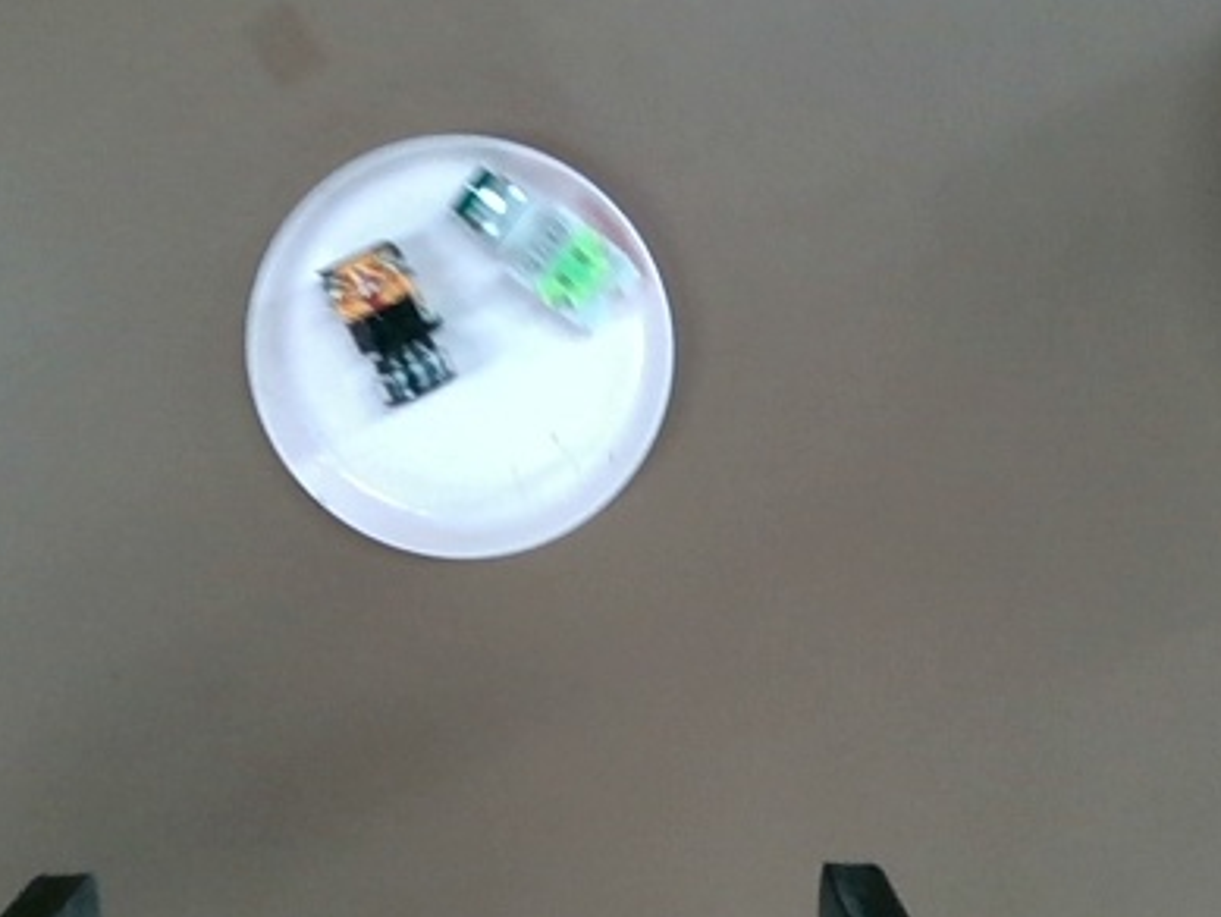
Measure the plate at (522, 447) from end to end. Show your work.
True size: about 18.7 cm
Edges: (309, 196), (611, 498)
Size in pixels = sqrt((611 - 309)^2 + (498 - 196)^2) = 427 px
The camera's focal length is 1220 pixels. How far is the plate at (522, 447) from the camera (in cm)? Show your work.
Depth = focal length * true size / size in pixels = 1220 * 18.7 / 427 = 53.4 cm
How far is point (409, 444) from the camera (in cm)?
55.2
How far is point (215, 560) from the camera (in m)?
0.56
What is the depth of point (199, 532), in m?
0.56
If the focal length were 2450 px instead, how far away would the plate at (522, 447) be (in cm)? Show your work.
Depth = focal length * true size / size in pixels = 2450 * 18.7 / 427 = 107.3 cm
